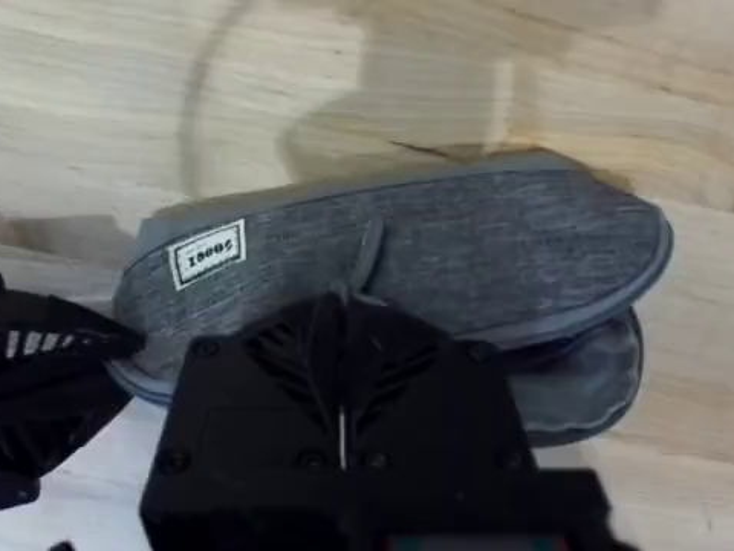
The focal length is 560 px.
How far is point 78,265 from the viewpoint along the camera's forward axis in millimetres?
281

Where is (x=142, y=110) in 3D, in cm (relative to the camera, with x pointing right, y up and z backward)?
(-10.4, 7.7, -25.4)

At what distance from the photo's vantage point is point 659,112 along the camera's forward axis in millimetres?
259

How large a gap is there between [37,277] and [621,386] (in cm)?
28.1

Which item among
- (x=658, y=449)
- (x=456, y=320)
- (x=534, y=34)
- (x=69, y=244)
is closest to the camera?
(x=456, y=320)

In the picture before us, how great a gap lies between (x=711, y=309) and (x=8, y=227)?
14.18 inches

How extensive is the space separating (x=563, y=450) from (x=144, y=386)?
23.4 cm

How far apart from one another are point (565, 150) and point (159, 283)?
193 millimetres

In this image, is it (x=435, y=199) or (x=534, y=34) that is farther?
(x=534, y=34)

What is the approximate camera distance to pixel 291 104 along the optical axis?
25.5 centimetres

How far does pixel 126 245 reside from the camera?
27.8 cm

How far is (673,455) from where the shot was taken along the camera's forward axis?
328mm

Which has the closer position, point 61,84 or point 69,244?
point 61,84

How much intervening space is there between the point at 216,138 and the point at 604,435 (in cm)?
26.4

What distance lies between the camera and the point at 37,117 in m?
0.254

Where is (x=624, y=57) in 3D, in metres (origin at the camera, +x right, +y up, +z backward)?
(0.113, 0.096, -0.250)

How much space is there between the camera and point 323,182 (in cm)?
26.3

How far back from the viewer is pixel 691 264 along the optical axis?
0.286 m

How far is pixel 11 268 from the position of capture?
0.281 meters

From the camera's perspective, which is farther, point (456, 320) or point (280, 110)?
point (280, 110)

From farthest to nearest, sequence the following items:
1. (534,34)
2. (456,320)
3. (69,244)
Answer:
(69,244)
(534,34)
(456,320)

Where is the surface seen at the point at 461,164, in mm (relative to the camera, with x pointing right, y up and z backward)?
(42, 50, -255)

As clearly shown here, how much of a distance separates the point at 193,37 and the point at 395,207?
12.0 cm
